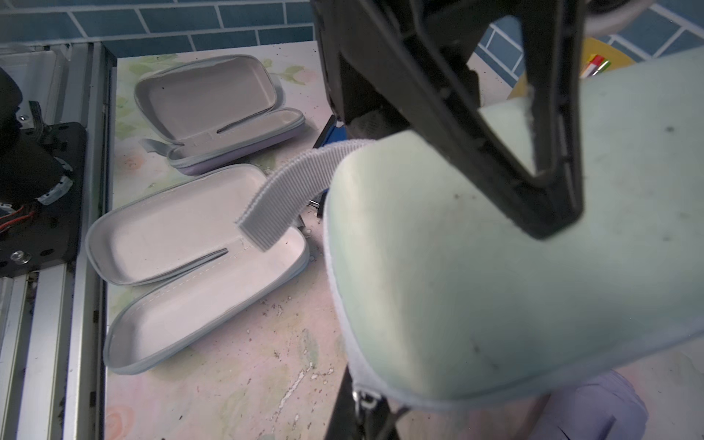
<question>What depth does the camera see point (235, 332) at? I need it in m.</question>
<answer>approx. 0.247 m</answer>
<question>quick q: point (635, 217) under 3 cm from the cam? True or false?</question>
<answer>false</answer>
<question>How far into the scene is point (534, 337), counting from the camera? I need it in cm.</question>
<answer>approx. 6.1 cm</answer>
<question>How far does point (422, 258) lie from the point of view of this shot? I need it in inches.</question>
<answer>approx. 2.6 in</answer>
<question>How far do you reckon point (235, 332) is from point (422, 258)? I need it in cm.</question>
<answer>approx. 24.5 cm</answer>
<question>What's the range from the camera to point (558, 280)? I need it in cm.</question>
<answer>approx. 6.5 cm</answer>
